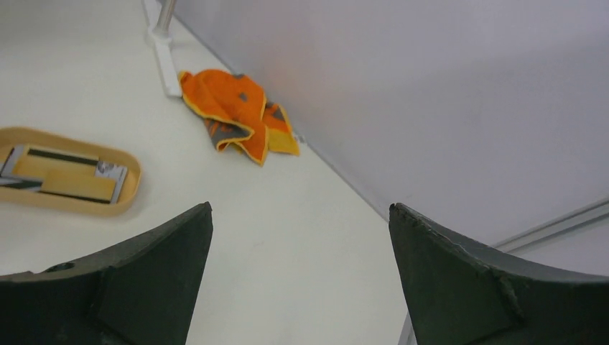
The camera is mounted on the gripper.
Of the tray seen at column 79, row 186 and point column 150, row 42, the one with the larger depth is point column 150, row 42.
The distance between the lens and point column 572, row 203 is 57.9 centimetres.
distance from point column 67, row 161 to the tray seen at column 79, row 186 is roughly 4.7 centimetres
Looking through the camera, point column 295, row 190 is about 68.3 centimetres away.
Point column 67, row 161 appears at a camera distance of 46.0 centimetres.
